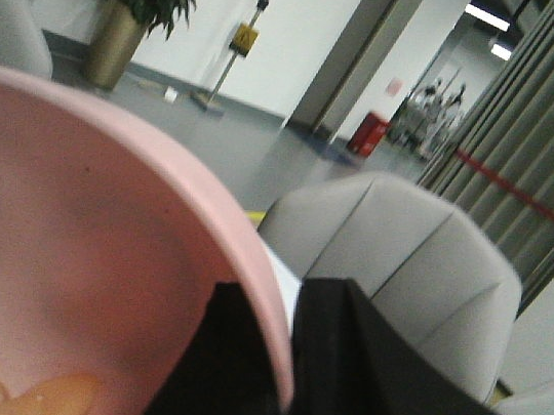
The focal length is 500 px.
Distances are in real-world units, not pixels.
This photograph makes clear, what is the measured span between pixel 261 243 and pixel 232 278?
1.22 inches

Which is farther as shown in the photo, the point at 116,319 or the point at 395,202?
the point at 395,202

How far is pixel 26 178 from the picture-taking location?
0.13 meters

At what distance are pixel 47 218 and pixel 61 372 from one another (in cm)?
4.7

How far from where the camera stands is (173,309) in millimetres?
145

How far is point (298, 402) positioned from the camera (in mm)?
83

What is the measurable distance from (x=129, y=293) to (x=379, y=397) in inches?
3.66

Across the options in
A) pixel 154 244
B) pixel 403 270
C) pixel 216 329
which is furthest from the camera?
pixel 403 270

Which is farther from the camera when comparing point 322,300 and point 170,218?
point 170,218

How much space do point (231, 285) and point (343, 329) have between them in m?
0.03

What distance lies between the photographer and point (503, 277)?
884 millimetres

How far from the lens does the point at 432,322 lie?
0.89 metres

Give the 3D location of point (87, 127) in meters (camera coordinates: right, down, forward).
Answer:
(-0.043, -0.018, 0.115)

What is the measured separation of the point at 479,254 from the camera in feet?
2.98

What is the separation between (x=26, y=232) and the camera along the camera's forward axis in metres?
0.14

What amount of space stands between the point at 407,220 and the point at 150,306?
87.4cm

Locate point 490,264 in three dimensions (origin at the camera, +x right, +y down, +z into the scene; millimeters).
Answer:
(373, 99, 895)

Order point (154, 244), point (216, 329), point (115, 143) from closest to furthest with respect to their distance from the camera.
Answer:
1. point (216, 329)
2. point (115, 143)
3. point (154, 244)

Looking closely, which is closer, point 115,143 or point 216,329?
point 216,329

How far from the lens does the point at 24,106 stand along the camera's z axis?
0.11m

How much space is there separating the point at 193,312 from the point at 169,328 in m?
0.01

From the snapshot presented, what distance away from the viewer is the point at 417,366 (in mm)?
81

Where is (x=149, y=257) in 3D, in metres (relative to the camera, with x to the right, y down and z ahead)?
(-0.036, 0.014, 0.142)
